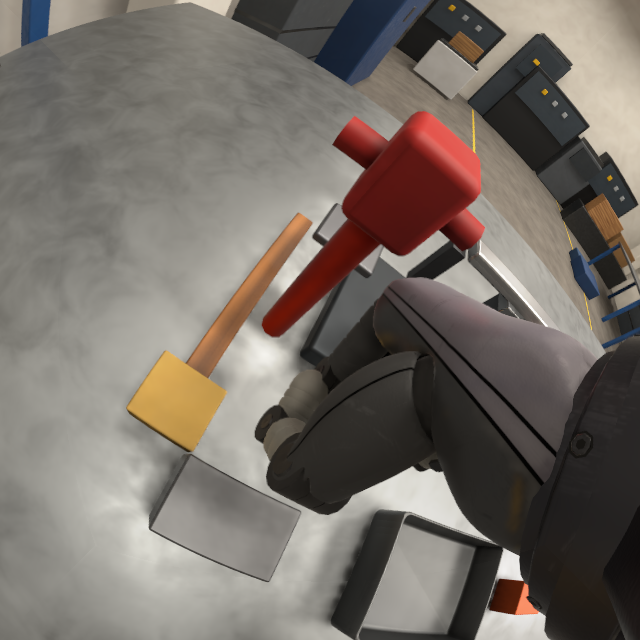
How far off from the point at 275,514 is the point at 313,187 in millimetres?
386

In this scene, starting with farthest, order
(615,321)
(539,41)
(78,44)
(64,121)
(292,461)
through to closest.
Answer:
(615,321) > (539,41) > (78,44) > (64,121) > (292,461)

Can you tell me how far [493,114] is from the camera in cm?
506.0

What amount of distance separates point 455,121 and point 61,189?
5.077 metres

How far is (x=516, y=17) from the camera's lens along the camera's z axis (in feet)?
11.602

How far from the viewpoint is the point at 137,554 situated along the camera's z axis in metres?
0.180

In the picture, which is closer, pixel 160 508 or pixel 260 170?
pixel 160 508

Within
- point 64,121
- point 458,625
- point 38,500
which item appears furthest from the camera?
point 64,121

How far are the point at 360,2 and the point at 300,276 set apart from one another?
2.912 meters

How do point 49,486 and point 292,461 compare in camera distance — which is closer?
point 292,461

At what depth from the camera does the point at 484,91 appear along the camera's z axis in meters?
4.856

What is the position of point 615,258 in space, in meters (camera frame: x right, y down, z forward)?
(6.285, -1.308, 5.029)

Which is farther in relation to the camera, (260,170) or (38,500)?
(260,170)

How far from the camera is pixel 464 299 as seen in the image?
0.292 ft

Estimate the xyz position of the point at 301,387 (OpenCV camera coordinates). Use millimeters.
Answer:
(-7, 27, 130)

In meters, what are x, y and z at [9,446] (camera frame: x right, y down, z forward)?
(-0.236, 0.096, 0.161)

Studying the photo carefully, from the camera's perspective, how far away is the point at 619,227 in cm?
458.3

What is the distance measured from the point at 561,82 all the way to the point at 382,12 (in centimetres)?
531.8

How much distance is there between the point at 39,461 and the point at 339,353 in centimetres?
24.0

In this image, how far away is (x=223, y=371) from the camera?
0.275m

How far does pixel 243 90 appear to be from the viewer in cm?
45.4

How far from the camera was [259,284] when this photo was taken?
1.014ft

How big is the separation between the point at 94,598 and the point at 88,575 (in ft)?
0.067
